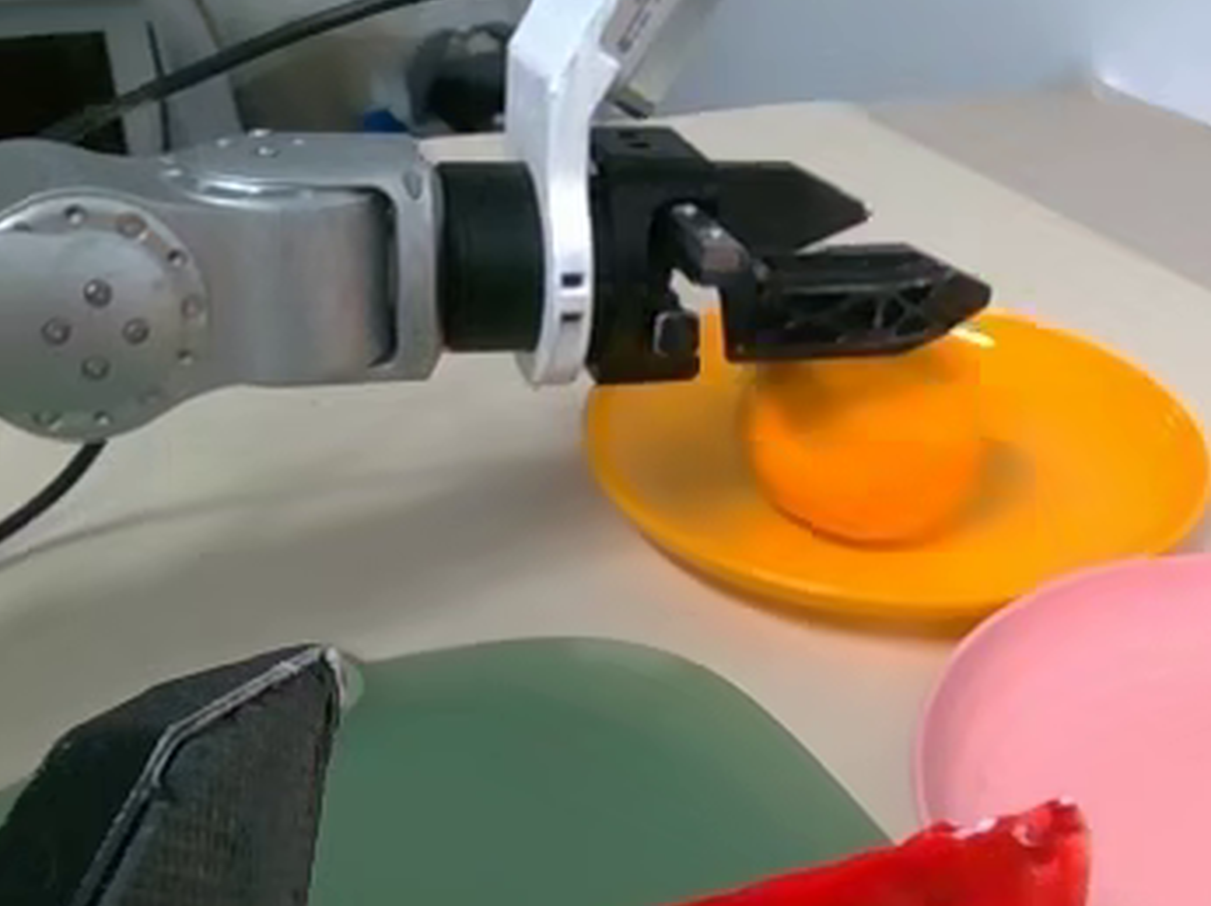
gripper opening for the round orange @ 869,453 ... 70 mm
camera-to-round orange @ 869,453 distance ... 390 mm
